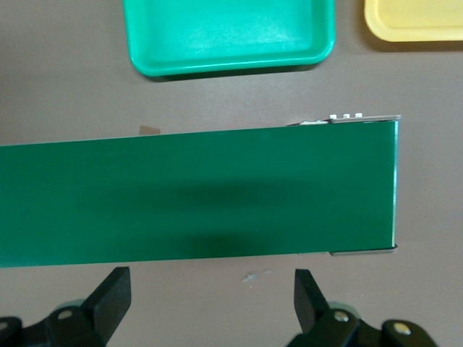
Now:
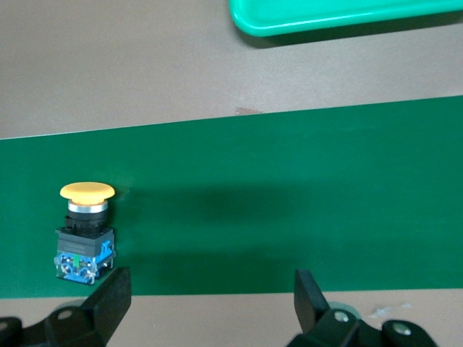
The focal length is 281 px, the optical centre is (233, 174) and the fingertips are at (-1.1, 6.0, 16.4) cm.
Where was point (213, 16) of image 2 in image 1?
[120, 57]
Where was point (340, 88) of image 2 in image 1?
[215, 113]
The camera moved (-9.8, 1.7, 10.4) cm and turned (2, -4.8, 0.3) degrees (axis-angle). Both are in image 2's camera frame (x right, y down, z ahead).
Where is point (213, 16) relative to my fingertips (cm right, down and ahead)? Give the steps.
Match in image 1: (120, 57)
Lens distortion: small
With the camera's turn undone = (120, 57) rotated by (-2, 4.8, -0.3) degrees = (147, 72)
Shift in x = 147 − 213 = -66 px
Pixels from centre = 147 − 233 = -86 px
Depth = (focal length × move right − pixels from centre × move ahead) ÷ shift = (281 × (-9.8) − (-86) × 10.4) ÷ (-66) = (-2753.8 − (-894.4)) ÷ (-66) = -1859.4 ÷ (-66) = 28.2 cm
Right of the camera = (x − centre x) × depth ÷ focal length = (213 − 233) × 28.2 ÷ 281 = -2.0 cm
Down from the camera = (y − centre y) × depth ÷ focal length = (16 − 174) × 28.2 ÷ 281 = -15.9 cm
From the fingertips = (right, down, depth) − fingertips = (-2.0, -15.9, 28.2) − (-1.1, 6.0, 16.4) = (-0.9, -21.9, 11.8) cm
Is that point where the fingertips would close? no
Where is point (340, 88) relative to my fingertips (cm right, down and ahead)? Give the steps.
Match in image 1: (215, 113)
Lens distortion: small
With the camera's turn undone = (215, 113) rotated by (-2, 4.8, -0.3) degrees = (238, 123)
Shift in x = 238 − 340 = -102 px
Pixels from centre = 238 − 233 = 5 px
Depth = (focal length × move right − pixels from centre × move ahead) ÷ shift = (281 × (-9.8) − 5 × 10.4) ÷ (-102) = (-2753.8 − 52) ÷ (-102) = -2805.8 ÷ (-102) = 27.5 cm
Right of the camera ≈ 10.6 cm
Down from the camera ≈ -8.5 cm
From the fingertips = (right, down, depth) − fingertips = (10.6, -8.5, 27.5) − (-1.1, 6.0, 16.4) = (11.7, -14.5, 11.1) cm
Is that point where the fingertips would close? no
